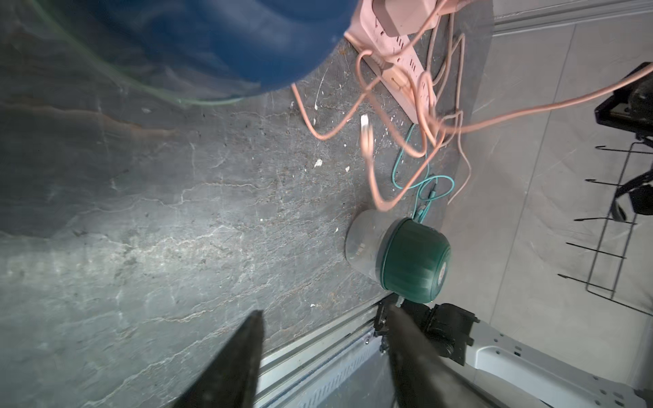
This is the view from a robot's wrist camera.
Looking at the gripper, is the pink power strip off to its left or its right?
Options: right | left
right
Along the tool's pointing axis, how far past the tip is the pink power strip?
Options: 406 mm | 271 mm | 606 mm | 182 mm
182 mm
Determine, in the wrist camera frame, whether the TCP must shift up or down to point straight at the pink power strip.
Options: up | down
up
